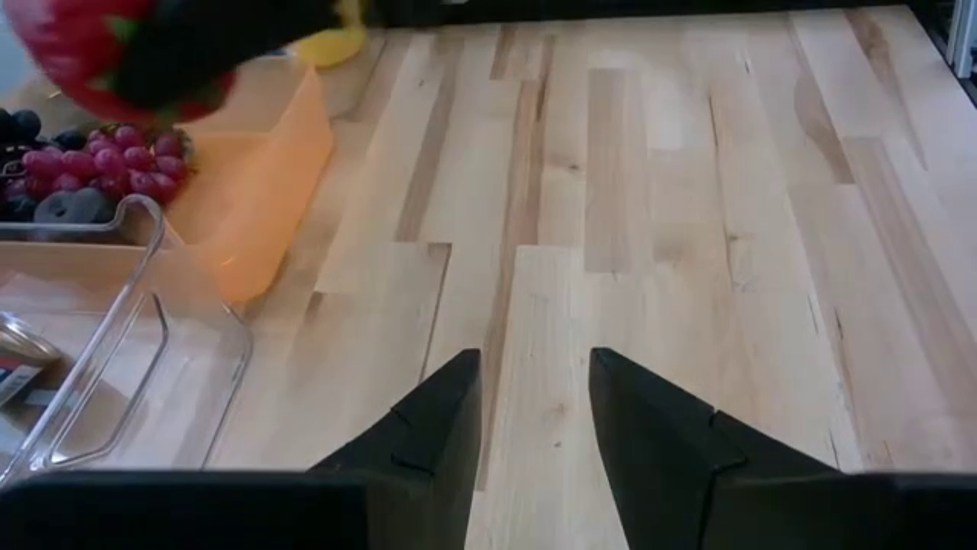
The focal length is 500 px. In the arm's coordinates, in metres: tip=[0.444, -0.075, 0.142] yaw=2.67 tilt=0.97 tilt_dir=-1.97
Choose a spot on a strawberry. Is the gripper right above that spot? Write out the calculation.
Strawberry: pixel (77, 32)
Where the gripper would land: (548, 508)
Error right in the image: about -0.140 m
Error up in the image: about 0.107 m
Image right, in the arm's axes = (cos(yaw), sin(yaw)) = (cos(2.67), sin(2.67)) = (-0.891, 0.454)
Image up, in the arm's axes = (-sin(yaw), cos(yaw)) = (-0.454, -0.891)
Move = error right * image right + error up * image up = -0.140 * (-0.891, 0.454) + 0.107 * (-0.454, -0.891) = (0.076, -0.159) m
Goal = tip + move = (0.444, -0.075) + (0.076, -0.159) = (0.520, -0.234) m
Length of the move = sqrt(0.076^2 + (-0.159)^2) = 0.176 m
Lined up (within 0.02 m)? 0.176 >= 0.02, so no
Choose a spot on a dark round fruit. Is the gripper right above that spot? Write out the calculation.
Dark round fruit: pixel (25, 116)
Where the gripper would land: (548, 508)
Error right in the image: about -0.360 m
Error up in the image: about 0.254 m
Image right, in the arm's axes = (cos(yaw), sin(yaw)) = (cos(2.67), sin(2.67)) = (-0.891, 0.454)
Image up, in the arm's axes = (-sin(yaw), cos(yaw)) = (-0.454, -0.891)
Move = error right * image right + error up * image up = -0.360 * (-0.891, 0.454) + 0.254 * (-0.454, -0.891) = (0.205, -0.390) m
Goal = tip + move = (0.444, -0.075) + (0.205, -0.390) = (0.649, -0.465) m
Length of the move = sqrt(0.205^2 + (-0.390)^2) = 0.441 m
Lined up (within 0.02 m)? 0.441 >= 0.02, so no
